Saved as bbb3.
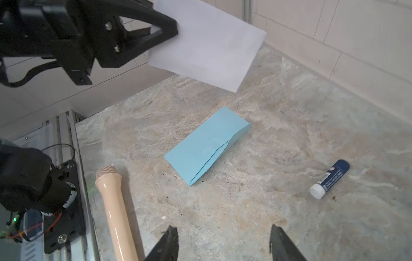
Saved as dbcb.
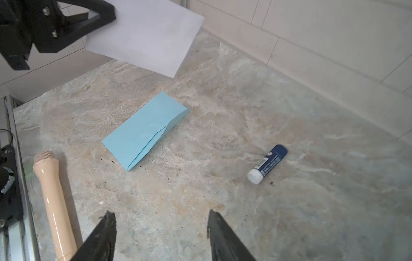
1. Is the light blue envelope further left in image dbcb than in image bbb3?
Yes.
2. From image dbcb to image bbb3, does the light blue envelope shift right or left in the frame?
Right.
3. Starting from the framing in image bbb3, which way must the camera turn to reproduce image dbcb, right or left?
Right.
